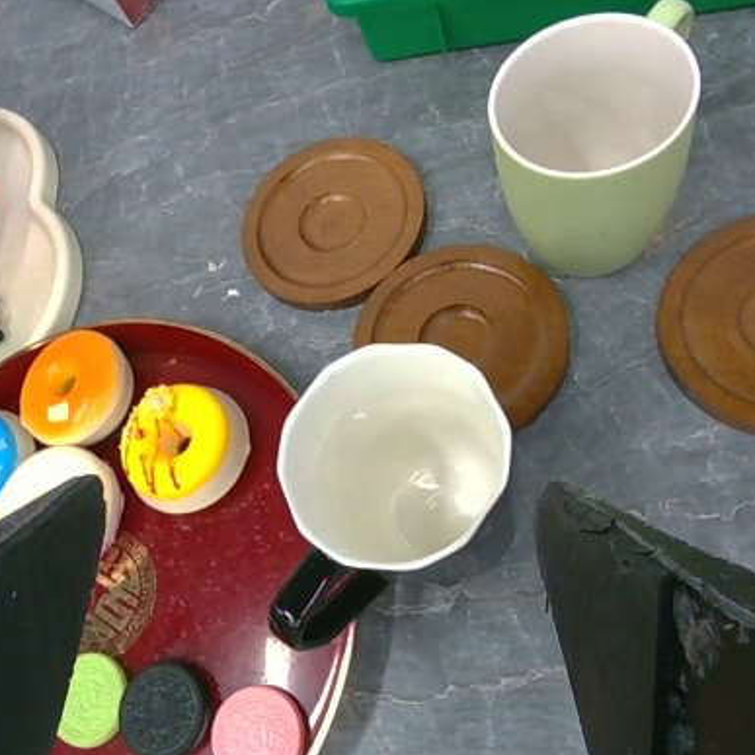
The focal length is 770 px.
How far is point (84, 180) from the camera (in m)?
0.525
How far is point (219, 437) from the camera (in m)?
0.385
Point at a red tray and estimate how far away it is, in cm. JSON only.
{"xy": [194, 607], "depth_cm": 38.7}
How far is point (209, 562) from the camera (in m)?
0.393
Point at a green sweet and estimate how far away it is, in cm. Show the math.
Pixel: (92, 697)
Endpoints: (83, 747), (106, 656)
Size in the image = √((106 − 83)² + (747 − 656)²) = 94 px
Real size ≈ 4.4 cm
Distance from the camera = focal length × real size / size in the image = 770 × 4.4 / 94 = 36.0 cm
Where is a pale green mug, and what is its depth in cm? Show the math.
Pixel: (594, 133)
Endpoints: (594, 14), (594, 276)
Size in the image = 276 − 14 = 262 px
Real size ≈ 11.7 cm
Distance from the camera = focal length × real size / size in the image = 770 × 11.7 / 262 = 34.4 cm
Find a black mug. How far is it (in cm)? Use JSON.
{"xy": [389, 453], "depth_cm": 33.6}
